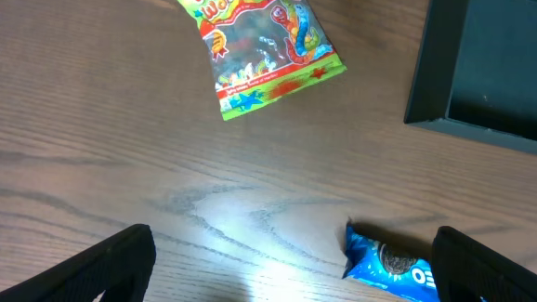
On which side of the Haribo packet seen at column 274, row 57 does the gripper appear in the picture, right or left?
right
Quick one: is the gripper right or left of the dark container seen at column 497, row 94 in the frame?
left
I'm trying to figure out the layout here. Is the dark container seen at column 497, row 94 on the left or the right of the blue Oreo pack in the photo?
right
To land on the blue Oreo pack, should the dark container seen at column 497, row 94 move up or down on screen?
down
in the photo, does the blue Oreo pack have to go down or up to get to the Haribo packet?
up
